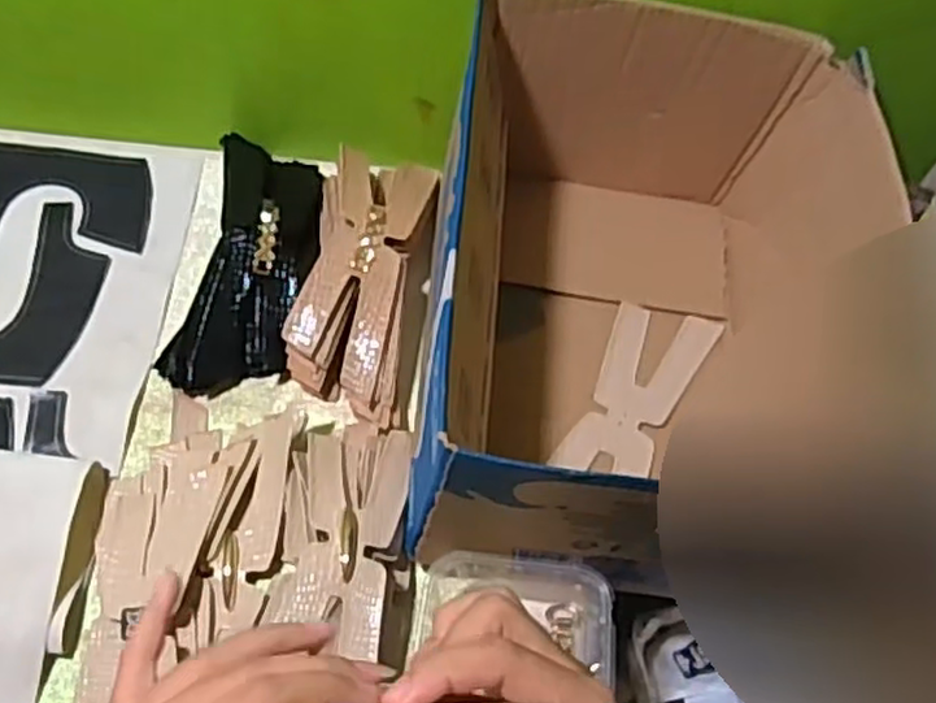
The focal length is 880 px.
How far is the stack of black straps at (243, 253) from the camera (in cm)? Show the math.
Opposite edges: (283, 160), (210, 398)
Physical size ≈ 19.5 cm
Apparent size = sqrt((283 - 210)^2 + (398 - 160)^2) = 249 px
Depth = focal length * physical size / apparent size = 880 * 19.5 / 249 = 68.9 cm
